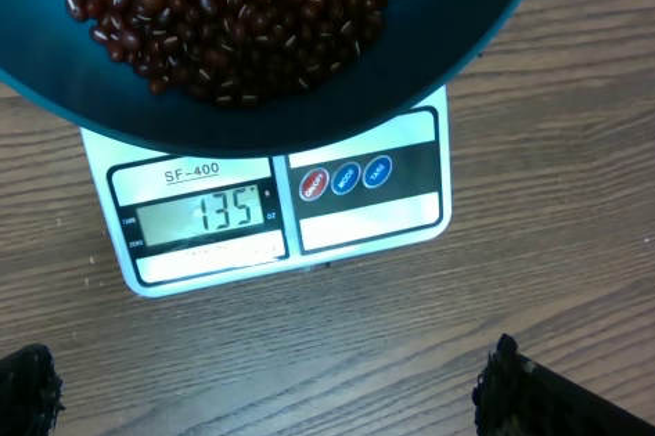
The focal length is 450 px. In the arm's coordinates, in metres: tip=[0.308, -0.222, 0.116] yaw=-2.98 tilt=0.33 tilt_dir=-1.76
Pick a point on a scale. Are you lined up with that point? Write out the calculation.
Scale: pixel (216, 220)
Where the gripper would land: (248, 251)
Offset right in the image ≈ -0.015 m
Offset up in the image ≈ 0.015 m
Image right, in the arm's axes = (cos(yaw), sin(yaw)) = (cos(-2.98), sin(-2.98)) = (-0.987, -0.161)
Image up, in the arm's axes = (-sin(yaw), cos(yaw)) = (0.161, -0.987)
Move = offset right · image right + offset up · image up = -0.015 · (-0.987, -0.161) + 0.015 · (0.161, -0.987) = (0.017, -0.012) m
Goal = tip + move = (0.308, -0.222) + (0.017, -0.012) = (0.325, -0.234) m
Distance to move = √(0.017² + (-0.012)²) = 0.021 m
Lined up (within 0.02 m)? 0.021 ≥ 0.02, so no
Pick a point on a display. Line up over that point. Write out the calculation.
Display: pixel (180, 219)
Where the gripper would land: (248, 251)
Offset right in the image ≈ -0.030 m
Offset up in the image ≈ 0.015 m
Image right, in the arm's axes = (cos(yaw), sin(yaw)) = (cos(-2.98), sin(-2.98)) = (-0.987, -0.161)
Image up, in the arm's axes = (-sin(yaw), cos(yaw)) = (0.161, -0.987)
Move = offset right · image right + offset up · image up = -0.030 · (-0.987, -0.161) + 0.015 · (0.161, -0.987) = (0.032, -0.010) m
Goal = tip + move = (0.308, -0.222) + (0.032, -0.010) = (0.340, -0.232) m
Distance to move = √(0.032² + (-0.010)²) = 0.034 m
Already lined up (within 0.02 m)? 0.034 ≥ 0.02, so no
